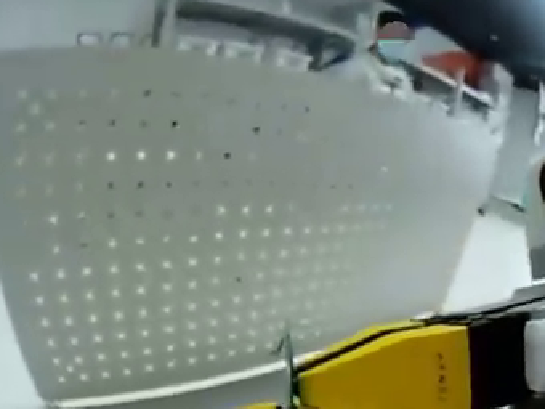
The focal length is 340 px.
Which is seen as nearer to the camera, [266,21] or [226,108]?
[226,108]

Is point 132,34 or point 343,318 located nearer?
point 343,318

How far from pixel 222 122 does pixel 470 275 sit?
2.784ft

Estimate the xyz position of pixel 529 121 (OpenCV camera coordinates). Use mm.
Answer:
(3748, -1358, 3867)

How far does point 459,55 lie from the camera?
3.696m

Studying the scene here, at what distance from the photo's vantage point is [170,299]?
322 millimetres

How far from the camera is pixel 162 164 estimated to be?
0.280 m

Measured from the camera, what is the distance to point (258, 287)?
1.216 feet

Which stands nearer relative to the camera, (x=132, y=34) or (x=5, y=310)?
(x=5, y=310)

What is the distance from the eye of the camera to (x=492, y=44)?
10.854 feet

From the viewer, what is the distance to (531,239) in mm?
131

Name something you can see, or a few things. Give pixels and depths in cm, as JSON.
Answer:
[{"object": "white perforated mounting plate", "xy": [212, 204], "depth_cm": 31.4}]

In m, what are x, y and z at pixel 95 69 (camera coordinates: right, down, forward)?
(-0.138, -0.109, 0.228)

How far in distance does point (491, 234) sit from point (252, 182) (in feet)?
4.557

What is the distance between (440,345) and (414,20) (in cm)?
429.4

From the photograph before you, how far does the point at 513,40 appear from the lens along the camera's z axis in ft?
9.913

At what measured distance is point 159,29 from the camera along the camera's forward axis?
7.522 ft

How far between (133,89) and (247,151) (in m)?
0.119
